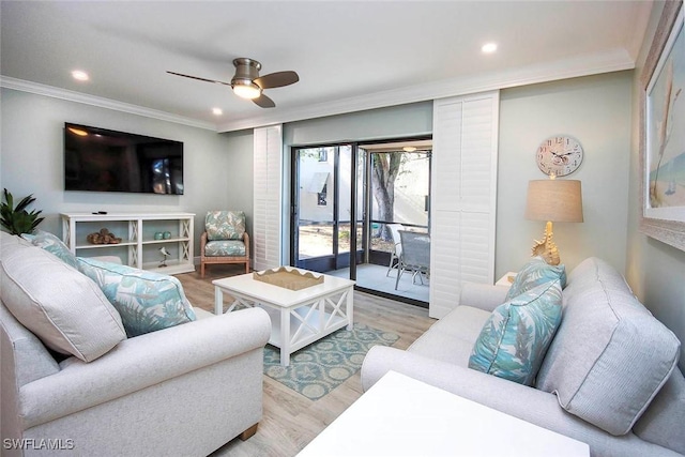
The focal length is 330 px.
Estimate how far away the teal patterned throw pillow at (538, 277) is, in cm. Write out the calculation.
Endpoints: (508, 290), (566, 278)
Real span ≈ 30.8 cm
Span in pixels = √((566 − 508)² + (290 − 278)²) = 59 px
Depth = focal length × real span ÷ span in pixels = 330 × 30.8 ÷ 59 = 172.3 cm
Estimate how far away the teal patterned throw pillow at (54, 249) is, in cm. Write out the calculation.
Endpoints: (21, 235), (79, 267)
Real span ≈ 33.4 cm
Span in pixels = √((79 − 21)² + (267 − 235)²) = 66 px
Depth = focal length × real span ÷ span in pixels = 330 × 33.4 ÷ 66 = 167.0 cm
